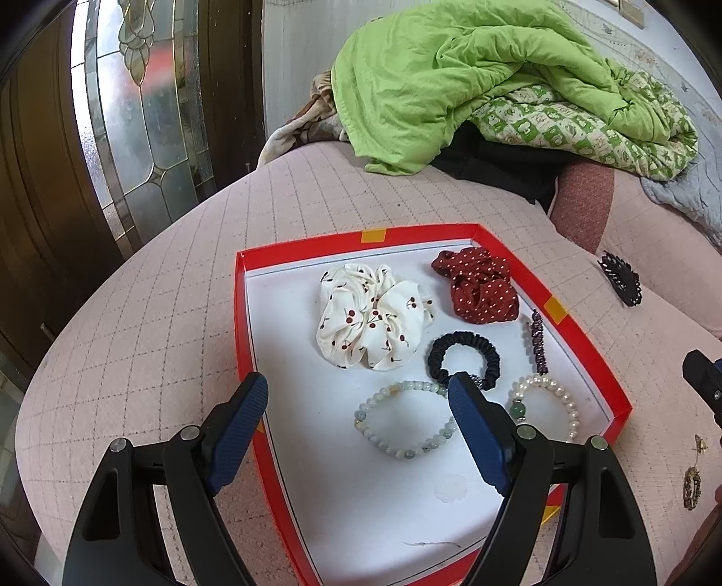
I need the actual distance from the point at (495, 463) to the point at (414, 361), not the on-screen one. (in millimeters) Digits only. Answer: 123
I need the actual distance from the point at (590, 386) to the point at (552, 251), not the on-screen one. (in millimeters) Digits only. Answer: 231
I need the actual distance from the point at (461, 110) to the point at (252, 77), not the on-screen one. (in millimeters) Digits only. Answer: 643
Compute the depth of the point at (461, 110) in camera coordinates. (in millimeters) Digits only. Answer: 397
